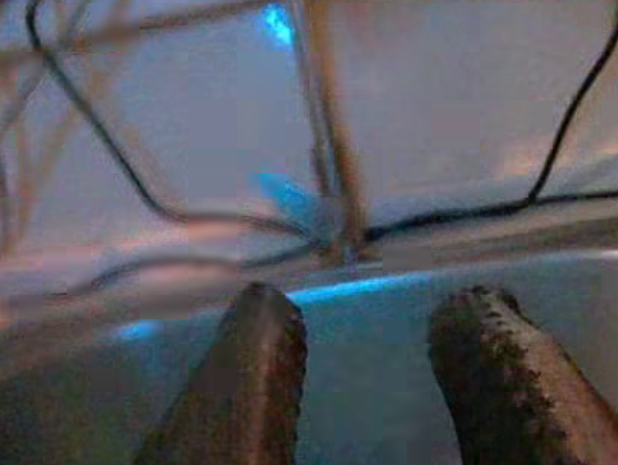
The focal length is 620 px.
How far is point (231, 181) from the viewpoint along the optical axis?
49.1 cm

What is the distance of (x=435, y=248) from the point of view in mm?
451

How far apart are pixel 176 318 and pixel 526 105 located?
12.11 inches

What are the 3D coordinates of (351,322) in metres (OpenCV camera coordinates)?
(0.029, 0.062, 0.414)

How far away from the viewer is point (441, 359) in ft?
0.303

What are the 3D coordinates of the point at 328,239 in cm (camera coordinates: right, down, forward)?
(1.4, 0.5, 42.9)

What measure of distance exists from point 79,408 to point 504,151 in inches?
14.46

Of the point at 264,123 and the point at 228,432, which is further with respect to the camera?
the point at 264,123

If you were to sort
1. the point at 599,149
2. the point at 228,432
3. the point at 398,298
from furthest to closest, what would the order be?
the point at 599,149 > the point at 398,298 > the point at 228,432

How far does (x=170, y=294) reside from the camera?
1.551 feet

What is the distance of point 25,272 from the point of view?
52.5 centimetres

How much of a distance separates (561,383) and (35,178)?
510mm

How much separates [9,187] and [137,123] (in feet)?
0.408

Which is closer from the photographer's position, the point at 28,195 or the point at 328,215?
the point at 328,215

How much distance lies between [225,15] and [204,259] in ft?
0.620

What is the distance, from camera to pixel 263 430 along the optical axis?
67 millimetres

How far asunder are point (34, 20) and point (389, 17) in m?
0.260

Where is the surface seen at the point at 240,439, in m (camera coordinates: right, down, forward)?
(-0.007, 0.022, 0.065)

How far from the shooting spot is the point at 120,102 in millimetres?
481

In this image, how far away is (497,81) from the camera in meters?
0.462

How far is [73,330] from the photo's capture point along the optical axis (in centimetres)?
43.4

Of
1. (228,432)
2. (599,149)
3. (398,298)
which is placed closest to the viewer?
(228,432)
